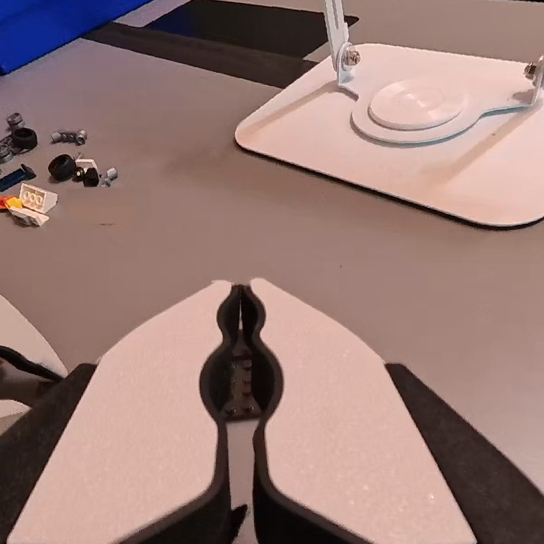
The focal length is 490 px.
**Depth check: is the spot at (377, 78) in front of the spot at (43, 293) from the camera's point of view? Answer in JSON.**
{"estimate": false}

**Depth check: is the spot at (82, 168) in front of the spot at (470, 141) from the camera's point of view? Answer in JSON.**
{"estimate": false}

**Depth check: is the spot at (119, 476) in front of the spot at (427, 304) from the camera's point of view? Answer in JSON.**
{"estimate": true}

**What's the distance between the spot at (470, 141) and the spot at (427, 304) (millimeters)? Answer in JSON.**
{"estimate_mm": 134}

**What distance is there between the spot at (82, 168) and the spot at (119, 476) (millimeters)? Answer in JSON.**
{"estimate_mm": 360}

